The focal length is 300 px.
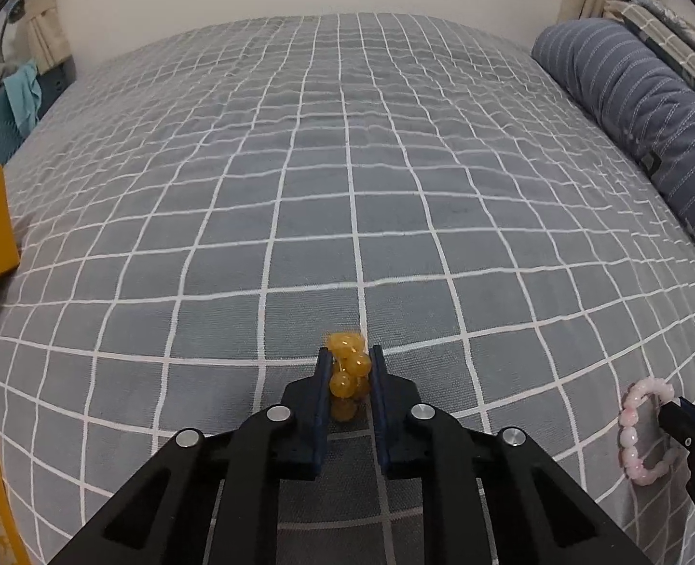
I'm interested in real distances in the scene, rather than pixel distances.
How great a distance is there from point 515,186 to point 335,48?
479 millimetres

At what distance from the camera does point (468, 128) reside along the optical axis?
288 mm

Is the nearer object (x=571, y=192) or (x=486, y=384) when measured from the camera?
(x=486, y=384)

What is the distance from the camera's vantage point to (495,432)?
4.24 inches

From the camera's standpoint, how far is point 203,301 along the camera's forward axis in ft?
0.474

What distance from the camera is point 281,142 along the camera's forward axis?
0.245 meters

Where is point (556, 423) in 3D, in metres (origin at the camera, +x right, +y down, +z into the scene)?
(0.103, 0.069, 0.107)

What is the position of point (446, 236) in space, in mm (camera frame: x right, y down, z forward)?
(62, -29, 179)

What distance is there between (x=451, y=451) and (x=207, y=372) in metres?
0.109

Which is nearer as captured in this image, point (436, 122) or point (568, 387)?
point (568, 387)

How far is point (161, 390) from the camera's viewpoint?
11.4cm

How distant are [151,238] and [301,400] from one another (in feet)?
0.533

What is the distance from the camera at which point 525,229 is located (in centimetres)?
19.1

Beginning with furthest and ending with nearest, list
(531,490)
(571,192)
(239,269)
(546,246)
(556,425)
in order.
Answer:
(571,192) → (546,246) → (239,269) → (556,425) → (531,490)

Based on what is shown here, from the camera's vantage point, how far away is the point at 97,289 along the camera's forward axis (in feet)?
0.471

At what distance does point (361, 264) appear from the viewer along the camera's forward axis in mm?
163

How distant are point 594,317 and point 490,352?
3.68 inches

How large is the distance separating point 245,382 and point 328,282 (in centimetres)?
6.7

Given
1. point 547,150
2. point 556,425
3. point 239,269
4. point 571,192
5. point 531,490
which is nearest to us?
point 531,490

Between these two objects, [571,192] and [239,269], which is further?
[571,192]

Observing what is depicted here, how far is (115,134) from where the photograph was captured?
0.296 metres

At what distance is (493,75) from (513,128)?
1.005 ft

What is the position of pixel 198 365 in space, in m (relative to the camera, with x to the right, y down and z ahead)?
(-0.070, 0.039, 0.123)
